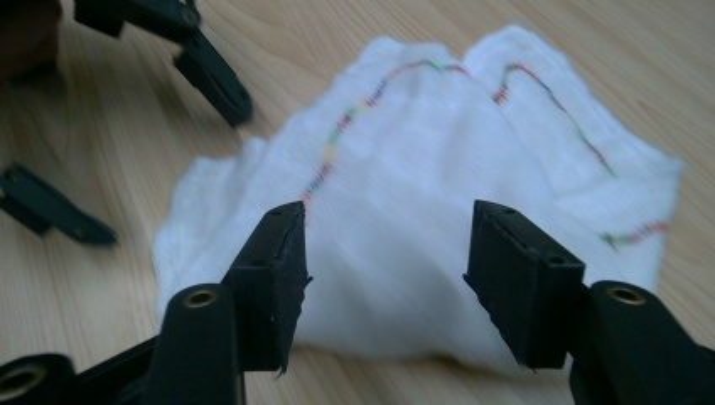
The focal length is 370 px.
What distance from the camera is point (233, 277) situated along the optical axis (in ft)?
0.224

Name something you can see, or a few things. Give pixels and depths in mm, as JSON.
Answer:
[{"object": "cloth", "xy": [422, 169], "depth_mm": 159}]

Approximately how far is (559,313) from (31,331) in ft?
0.560

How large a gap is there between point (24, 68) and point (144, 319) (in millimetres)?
143

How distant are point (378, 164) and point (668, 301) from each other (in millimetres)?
140

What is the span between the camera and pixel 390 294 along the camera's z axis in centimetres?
13.4

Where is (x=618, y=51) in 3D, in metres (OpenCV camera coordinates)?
(0.174, -0.100, 0.242)

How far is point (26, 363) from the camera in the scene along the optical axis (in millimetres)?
54

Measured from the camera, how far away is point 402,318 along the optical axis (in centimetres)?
13.3

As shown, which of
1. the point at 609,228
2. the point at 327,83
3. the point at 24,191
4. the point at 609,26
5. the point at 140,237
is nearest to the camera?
the point at 24,191

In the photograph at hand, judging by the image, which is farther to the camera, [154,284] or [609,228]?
[609,228]

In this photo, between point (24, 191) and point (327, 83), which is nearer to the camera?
point (24, 191)

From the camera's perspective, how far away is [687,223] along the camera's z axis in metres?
0.180

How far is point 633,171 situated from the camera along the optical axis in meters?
0.193

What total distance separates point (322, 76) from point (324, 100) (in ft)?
0.098

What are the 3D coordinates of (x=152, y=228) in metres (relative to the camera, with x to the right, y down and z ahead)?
(-0.087, 0.011, 0.155)

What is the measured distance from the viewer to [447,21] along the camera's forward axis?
24.1 cm

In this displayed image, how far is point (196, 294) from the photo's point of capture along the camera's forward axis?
66 mm
